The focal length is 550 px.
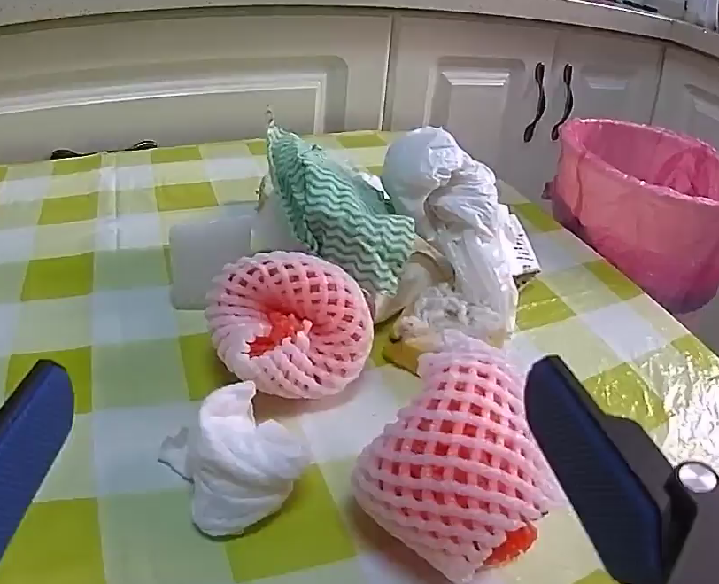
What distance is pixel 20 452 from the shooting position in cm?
8.3

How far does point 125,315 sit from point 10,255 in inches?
5.50

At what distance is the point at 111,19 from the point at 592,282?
555mm

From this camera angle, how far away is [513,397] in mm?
224

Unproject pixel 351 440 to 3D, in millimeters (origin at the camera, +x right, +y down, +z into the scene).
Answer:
(-3, 81, 291)

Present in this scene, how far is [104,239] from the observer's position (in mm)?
419

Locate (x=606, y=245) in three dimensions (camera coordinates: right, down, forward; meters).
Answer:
(0.240, -0.038, 0.491)

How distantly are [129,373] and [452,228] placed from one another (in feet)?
0.748

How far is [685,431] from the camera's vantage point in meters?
0.305

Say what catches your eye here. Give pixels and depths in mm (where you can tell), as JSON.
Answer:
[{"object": "white plastic bag", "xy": [458, 206], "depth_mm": 354}, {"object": "crumpled tissue", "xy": [236, 467], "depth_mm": 215}, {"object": "pink foam net", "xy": [449, 471]}, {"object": "green zigzag cloth", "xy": [343, 206], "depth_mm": 326}]

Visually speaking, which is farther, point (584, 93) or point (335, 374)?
point (584, 93)

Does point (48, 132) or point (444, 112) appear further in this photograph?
point (444, 112)

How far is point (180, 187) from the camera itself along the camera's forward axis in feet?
1.670

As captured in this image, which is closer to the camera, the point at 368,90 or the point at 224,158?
the point at 224,158

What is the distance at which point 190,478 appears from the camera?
0.253 meters

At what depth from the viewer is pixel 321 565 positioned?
8.99 inches

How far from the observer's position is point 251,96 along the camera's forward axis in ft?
2.052

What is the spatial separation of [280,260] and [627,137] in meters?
0.534
